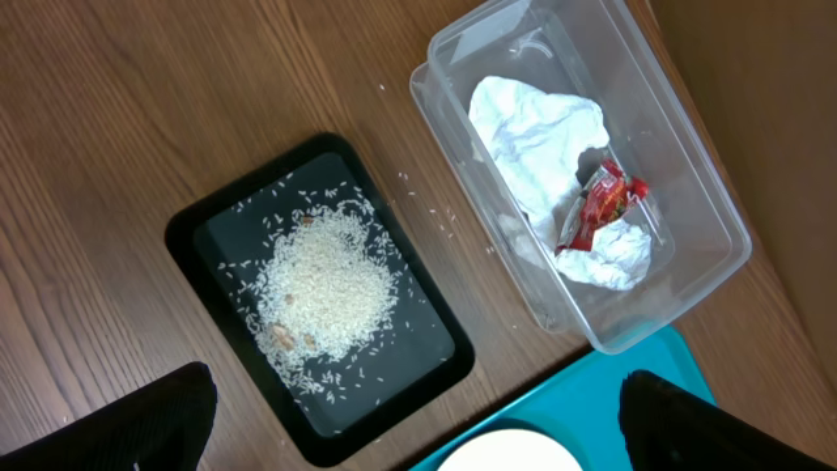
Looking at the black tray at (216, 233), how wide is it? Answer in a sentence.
The true width of the black tray at (216, 233) is 0.200 m.
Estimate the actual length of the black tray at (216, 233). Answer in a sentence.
Lengthwise, the black tray at (216, 233) comes in at around 0.290 m.
